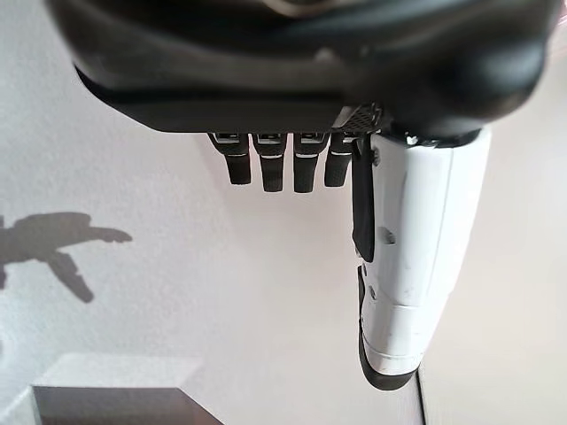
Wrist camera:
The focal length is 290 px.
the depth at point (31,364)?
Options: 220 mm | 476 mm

476 mm

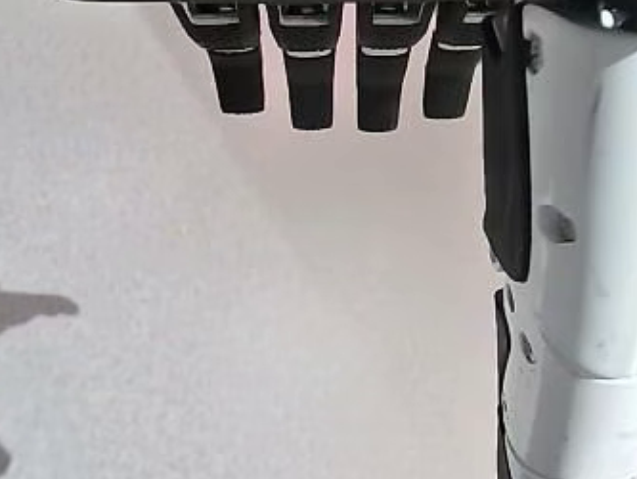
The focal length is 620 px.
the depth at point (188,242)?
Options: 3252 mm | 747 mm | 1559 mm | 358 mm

747 mm

